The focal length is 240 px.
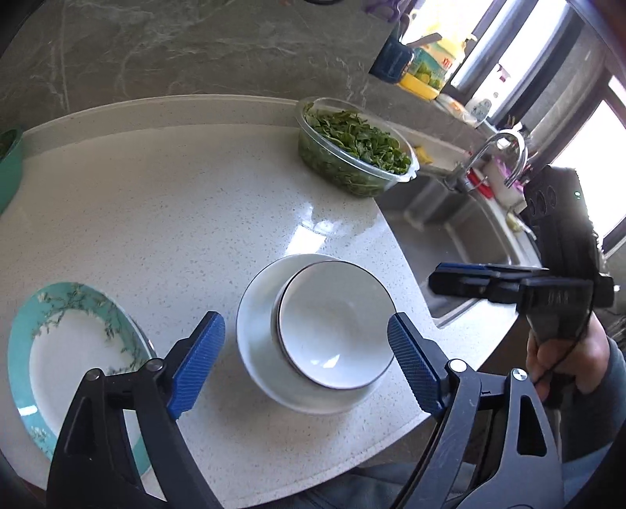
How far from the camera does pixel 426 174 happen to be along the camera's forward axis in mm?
728

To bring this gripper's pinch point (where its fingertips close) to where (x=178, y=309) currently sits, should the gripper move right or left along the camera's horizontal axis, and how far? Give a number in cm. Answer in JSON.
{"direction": "left", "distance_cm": 13.5}

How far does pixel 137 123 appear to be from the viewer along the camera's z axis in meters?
0.302

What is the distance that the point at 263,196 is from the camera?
338 millimetres

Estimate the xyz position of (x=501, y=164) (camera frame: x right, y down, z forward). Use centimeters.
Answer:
(91.3, -44.3, 81.0)

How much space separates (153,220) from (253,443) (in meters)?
0.275

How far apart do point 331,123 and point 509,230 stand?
0.865 meters

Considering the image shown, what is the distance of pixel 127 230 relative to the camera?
228mm

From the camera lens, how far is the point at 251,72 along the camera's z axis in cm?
32.1

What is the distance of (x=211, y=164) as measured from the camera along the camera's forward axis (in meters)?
0.332

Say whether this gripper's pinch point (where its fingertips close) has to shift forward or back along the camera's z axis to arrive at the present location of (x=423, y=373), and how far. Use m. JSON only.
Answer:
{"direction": "back", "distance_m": 0.055}

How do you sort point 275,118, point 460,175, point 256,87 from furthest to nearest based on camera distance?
1. point 460,175
2. point 275,118
3. point 256,87

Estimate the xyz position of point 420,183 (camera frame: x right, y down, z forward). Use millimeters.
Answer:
(391, -265, 771)

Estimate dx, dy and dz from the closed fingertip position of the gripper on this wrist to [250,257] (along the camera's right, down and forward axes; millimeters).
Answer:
(-73, -34, 148)

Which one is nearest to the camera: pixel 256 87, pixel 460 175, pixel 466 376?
pixel 466 376

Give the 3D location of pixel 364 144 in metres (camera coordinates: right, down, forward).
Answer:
(0.100, -0.212, 0.411)

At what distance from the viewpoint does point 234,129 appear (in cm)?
39.9

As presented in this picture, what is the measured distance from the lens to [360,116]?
0.464 meters

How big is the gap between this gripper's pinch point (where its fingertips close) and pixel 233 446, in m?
0.162

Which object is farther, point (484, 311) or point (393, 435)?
point (484, 311)

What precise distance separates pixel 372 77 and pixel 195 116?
15.09 inches

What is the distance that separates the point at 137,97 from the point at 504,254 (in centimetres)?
118.0

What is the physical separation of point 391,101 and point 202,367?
0.646 meters

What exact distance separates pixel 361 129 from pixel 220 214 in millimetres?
332

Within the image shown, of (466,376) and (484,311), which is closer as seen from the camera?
(466,376)

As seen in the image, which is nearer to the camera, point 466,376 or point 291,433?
point 466,376

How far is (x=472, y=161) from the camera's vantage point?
664 millimetres
